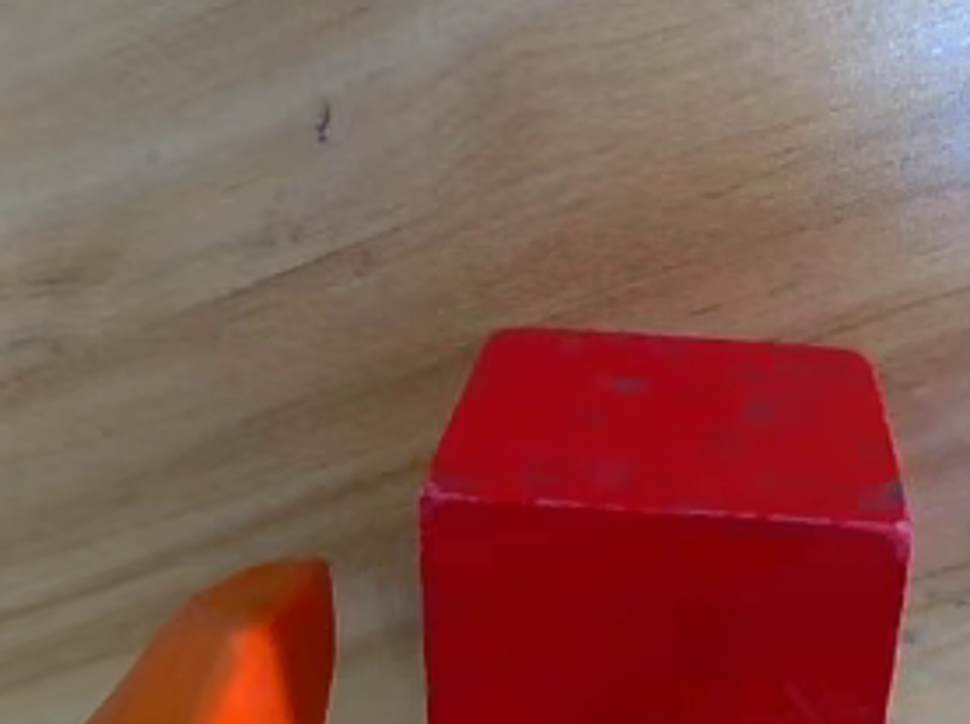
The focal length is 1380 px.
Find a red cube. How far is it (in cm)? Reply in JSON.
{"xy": [663, 610], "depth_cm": 10.9}
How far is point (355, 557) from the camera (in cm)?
16.0
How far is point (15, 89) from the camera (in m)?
0.137
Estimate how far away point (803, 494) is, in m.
0.109
